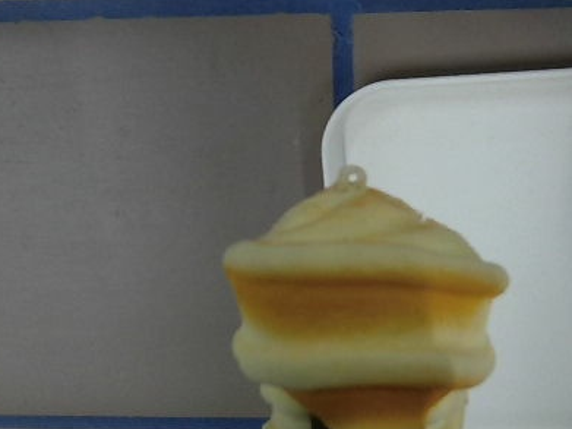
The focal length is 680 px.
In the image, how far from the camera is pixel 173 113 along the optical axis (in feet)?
1.11

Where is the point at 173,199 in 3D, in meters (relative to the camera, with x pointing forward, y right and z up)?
(0.357, -0.059, 0.008)

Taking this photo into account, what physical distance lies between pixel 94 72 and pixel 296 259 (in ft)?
0.79

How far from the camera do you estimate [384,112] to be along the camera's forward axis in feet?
1.07

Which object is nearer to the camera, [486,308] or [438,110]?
[486,308]

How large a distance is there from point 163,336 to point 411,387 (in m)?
0.28

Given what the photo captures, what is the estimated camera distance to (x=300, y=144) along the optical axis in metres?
0.34

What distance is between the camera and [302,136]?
0.34 meters

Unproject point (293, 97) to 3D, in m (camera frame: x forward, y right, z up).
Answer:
(0.331, 0.004, 0.057)

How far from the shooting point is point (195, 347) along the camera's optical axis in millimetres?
391

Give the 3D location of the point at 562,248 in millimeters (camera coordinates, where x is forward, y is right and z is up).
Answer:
(346, 143, -17)

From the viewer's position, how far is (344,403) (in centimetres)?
12.8

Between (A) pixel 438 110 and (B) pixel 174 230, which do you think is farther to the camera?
(B) pixel 174 230

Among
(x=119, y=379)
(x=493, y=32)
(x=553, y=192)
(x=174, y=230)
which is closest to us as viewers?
(x=493, y=32)

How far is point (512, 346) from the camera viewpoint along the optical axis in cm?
37.0

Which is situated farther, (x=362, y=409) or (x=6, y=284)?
(x=6, y=284)

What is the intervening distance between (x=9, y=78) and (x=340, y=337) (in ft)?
0.90

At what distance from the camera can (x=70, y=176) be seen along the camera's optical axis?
357 mm

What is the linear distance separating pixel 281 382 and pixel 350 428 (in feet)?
0.05

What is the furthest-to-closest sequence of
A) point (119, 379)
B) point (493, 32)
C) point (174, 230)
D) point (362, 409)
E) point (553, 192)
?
point (119, 379), point (174, 230), point (553, 192), point (493, 32), point (362, 409)

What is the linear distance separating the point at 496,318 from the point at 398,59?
15.0 centimetres

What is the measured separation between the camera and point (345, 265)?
128mm

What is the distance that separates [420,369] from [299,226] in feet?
0.12
